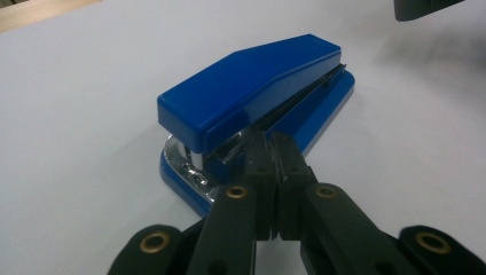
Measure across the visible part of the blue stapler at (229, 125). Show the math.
Actual span ~ 11.6 cm
Endpoints: (161, 168), (340, 57)
Apparent span = sqrt((340 - 161)**2 + (168 - 57)**2) = 211 px
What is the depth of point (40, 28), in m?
0.20
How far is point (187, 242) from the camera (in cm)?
6.1
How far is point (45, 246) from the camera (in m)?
0.11
